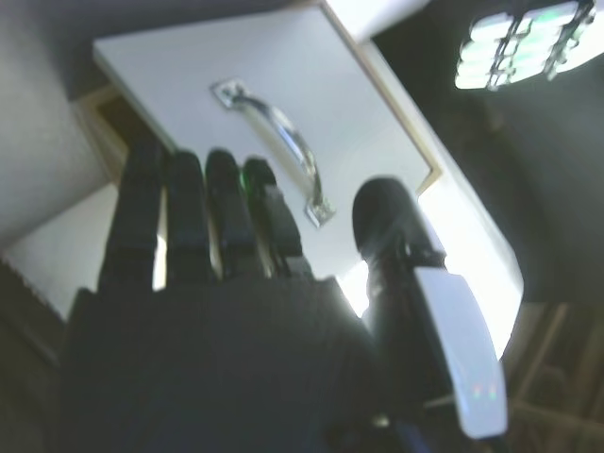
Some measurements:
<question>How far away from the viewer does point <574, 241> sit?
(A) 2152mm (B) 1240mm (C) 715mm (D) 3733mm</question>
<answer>C</answer>
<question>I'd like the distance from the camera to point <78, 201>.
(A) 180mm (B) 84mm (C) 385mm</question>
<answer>C</answer>
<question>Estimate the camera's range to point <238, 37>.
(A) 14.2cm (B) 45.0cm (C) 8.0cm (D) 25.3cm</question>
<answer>D</answer>
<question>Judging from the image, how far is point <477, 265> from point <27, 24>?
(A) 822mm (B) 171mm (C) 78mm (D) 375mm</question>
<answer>A</answer>
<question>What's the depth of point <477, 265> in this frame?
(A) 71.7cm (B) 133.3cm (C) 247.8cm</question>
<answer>A</answer>
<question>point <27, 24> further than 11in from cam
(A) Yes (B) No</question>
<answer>B</answer>
